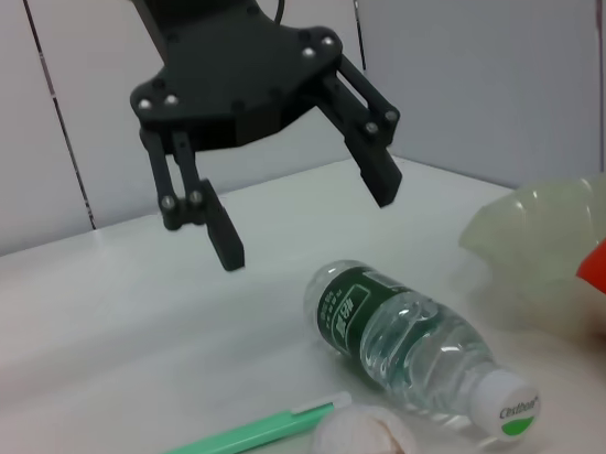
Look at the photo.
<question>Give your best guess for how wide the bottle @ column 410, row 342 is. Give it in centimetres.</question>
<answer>5.9 centimetres.</answer>
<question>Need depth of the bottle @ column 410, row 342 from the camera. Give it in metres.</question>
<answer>0.366 metres.</answer>
